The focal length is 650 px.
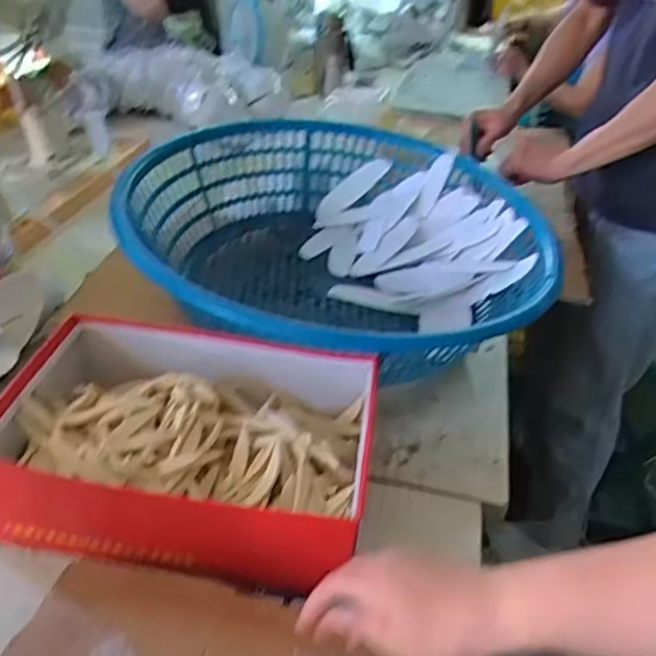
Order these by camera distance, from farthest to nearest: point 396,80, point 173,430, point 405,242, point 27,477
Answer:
point 396,80 → point 405,242 → point 173,430 → point 27,477

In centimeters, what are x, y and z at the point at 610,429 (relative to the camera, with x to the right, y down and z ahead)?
(56.0, 20.1, 128.0)

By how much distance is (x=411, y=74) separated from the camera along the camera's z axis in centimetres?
210.7

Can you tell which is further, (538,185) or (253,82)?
(253,82)

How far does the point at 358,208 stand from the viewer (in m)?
1.00

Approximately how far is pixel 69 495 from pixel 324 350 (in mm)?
262

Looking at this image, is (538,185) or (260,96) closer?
(538,185)

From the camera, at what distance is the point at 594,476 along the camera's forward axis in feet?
4.37

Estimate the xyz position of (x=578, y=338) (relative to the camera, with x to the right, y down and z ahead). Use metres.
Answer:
(0.451, 0.020, 1.165)

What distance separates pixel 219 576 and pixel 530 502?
3.121 feet

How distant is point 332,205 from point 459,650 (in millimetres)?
742

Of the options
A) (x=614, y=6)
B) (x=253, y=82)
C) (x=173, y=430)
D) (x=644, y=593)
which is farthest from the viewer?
(x=253, y=82)

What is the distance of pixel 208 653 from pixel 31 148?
3.786ft

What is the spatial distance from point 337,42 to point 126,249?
120.1cm

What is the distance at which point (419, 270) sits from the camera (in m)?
0.91

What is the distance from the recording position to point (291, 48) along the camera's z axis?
192.0 centimetres

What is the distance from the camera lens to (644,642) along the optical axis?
0.37 m

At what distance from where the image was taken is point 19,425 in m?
0.55

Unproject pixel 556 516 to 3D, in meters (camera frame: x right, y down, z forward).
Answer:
(0.467, 0.386, 1.321)

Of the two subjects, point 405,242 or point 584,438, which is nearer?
point 405,242

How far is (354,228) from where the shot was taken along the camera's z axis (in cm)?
98.3

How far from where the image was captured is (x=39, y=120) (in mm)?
1248

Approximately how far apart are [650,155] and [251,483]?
849 mm
